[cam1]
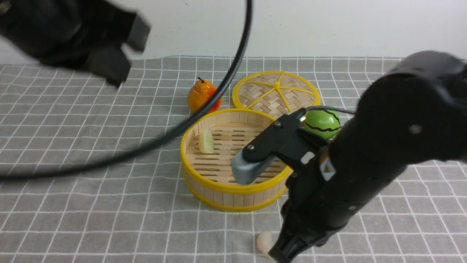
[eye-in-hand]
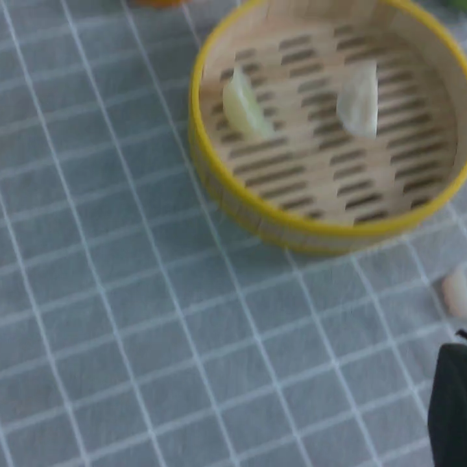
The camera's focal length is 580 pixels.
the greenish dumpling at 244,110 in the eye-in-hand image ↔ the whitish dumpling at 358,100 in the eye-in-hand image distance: 8.9cm
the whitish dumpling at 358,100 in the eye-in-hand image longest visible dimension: 5.1cm
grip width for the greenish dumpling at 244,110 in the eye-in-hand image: 2.7cm
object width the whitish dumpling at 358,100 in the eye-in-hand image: 3.2cm
